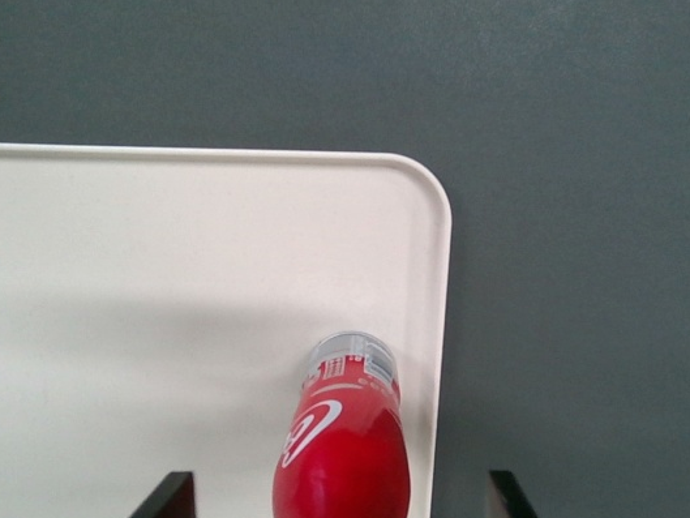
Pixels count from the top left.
### What distance is the bottle located at (341, 465) from the camera at, in meters? Round it. Use a full sentence.
The distance between the camera and the bottle located at (341, 465) comes out to 0.15 m.

